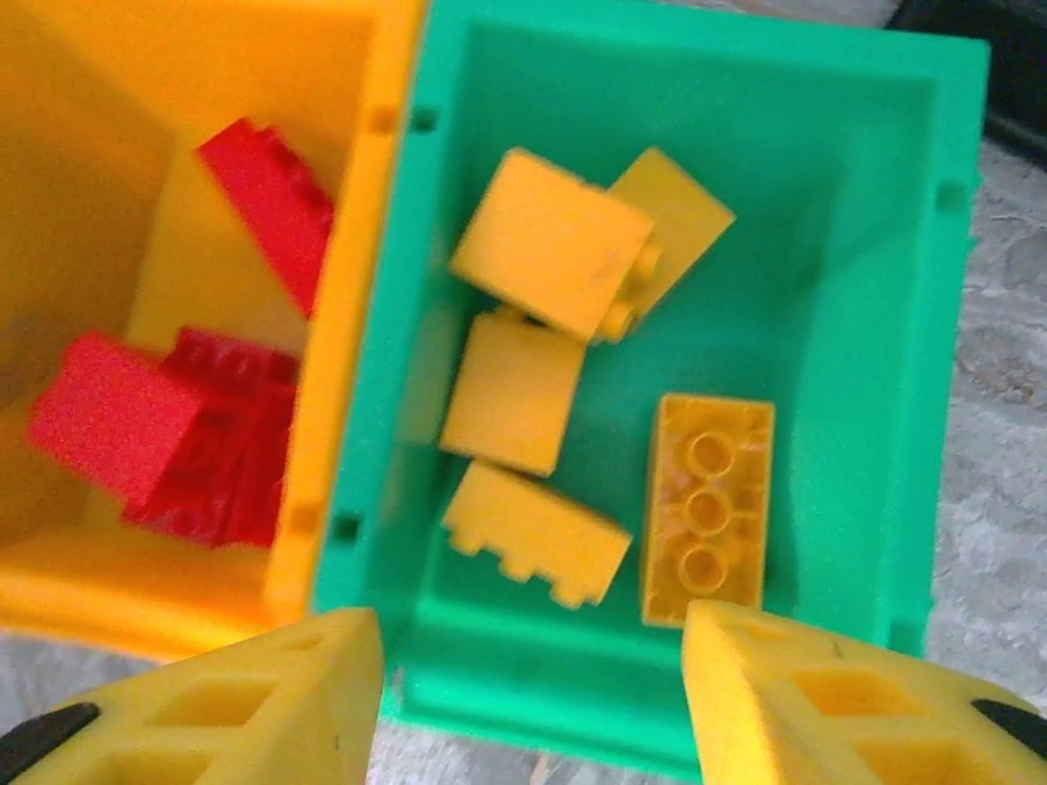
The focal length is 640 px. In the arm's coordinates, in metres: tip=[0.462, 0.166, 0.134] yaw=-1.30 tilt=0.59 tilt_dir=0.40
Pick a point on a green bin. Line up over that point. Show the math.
Green bin: at (933, 327)
Where the gripper would land: (556, 568)
Error right in the image ~ 0.079 m
Error up in the image ~ 0.052 m
Image right, in the arm's axes = (cos(yaw), sin(yaw)) = (cos(-1.30), sin(-1.30)) = (0.267, -0.964)
Image up, in the arm's axes = (-sin(yaw), cos(yaw)) = (0.964, 0.267)
Move = error right * image right + error up * image up = 0.079 * (0.267, -0.964) + 0.052 * (0.964, 0.267) = (0.071, -0.062) m
Goal = tip + move = (0.462, 0.166) + (0.071, -0.062) = (0.533, 0.104) m
Length of the move = sqrt(0.071**2 + (-0.062)**2) = 0.094 m
Lined up before the move (within 0.02 m)? 0.094 >= 0.02, so no
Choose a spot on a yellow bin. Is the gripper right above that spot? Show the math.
Yellow bin: at (363, 246)
Where the gripper would land: (556, 568)
Error right in the image ~ -0.039 m
Error up in the image ~ 0.074 m
Image right, in the arm's axes = (cos(yaw), sin(yaw)) = (cos(-1.30), sin(-1.30)) = (0.267, -0.964)
Image up, in the arm's axes = (-sin(yaw), cos(yaw)) = (0.964, 0.267)
Move = error right * image right + error up * image up = -0.039 * (0.267, -0.964) + 0.074 * (0.964, 0.267) = (0.061, 0.057) m
Goal = tip + move = (0.462, 0.166) + (0.061, 0.057) = (0.523, 0.223) m
Length of the move = sqrt(0.061**2 + 0.057**2) = 0.083 m
Lined up (within 0.02 m)? 0.083 >= 0.02, so no
